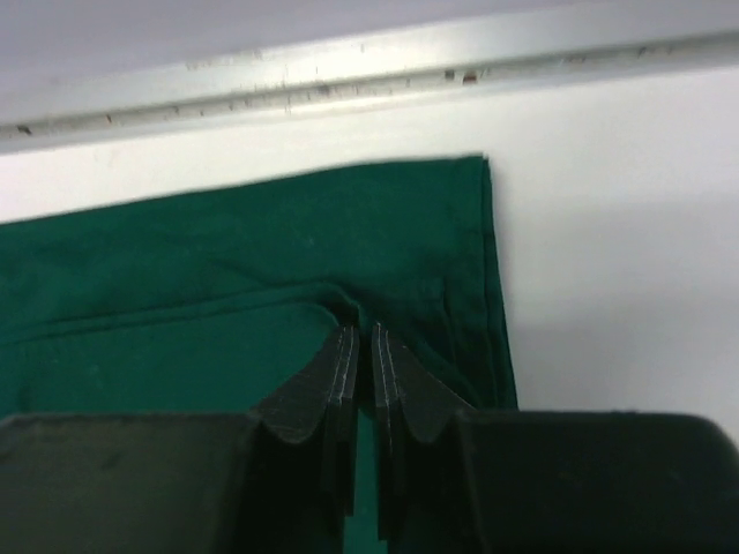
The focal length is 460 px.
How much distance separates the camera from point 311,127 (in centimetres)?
19.2

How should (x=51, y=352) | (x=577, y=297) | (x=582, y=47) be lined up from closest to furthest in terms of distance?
(x=577, y=297)
(x=582, y=47)
(x=51, y=352)

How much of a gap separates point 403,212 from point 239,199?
7.2 centimetres

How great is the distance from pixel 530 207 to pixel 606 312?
4.6 centimetres

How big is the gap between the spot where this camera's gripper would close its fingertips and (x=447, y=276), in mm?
40

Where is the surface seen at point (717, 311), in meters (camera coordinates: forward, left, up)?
(0.151, -0.118, -0.012)

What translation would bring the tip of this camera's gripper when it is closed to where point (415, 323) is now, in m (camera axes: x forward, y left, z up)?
(0.015, -0.020, 0.001)

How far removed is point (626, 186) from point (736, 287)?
48 mm

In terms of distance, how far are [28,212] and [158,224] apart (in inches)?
3.35

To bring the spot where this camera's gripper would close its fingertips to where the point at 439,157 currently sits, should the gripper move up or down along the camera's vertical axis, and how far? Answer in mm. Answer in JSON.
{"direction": "up", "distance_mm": 65}

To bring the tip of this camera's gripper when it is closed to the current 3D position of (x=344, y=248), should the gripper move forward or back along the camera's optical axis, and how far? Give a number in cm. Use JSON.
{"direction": "forward", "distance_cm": 2.8}

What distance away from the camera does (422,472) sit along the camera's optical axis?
0.05 m

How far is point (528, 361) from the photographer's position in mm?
165

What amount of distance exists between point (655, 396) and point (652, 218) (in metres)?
0.06

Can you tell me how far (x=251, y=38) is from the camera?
0.22 metres

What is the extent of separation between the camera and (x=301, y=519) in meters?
0.05

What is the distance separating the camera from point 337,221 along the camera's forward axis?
17.9cm

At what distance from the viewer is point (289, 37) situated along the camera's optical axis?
214 millimetres

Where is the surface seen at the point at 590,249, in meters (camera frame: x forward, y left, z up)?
(0.162, -0.080, 0.009)

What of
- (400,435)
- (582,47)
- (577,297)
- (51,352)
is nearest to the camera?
(400,435)

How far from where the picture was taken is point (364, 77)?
20.9 cm

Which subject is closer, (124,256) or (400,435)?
(400,435)

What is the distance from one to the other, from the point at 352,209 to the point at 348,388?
9.9 centimetres

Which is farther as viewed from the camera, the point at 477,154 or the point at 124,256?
the point at 124,256

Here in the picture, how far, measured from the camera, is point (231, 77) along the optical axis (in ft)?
0.74

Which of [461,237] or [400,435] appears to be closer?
[400,435]

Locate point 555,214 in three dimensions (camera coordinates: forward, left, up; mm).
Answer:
(166, -69, 22)
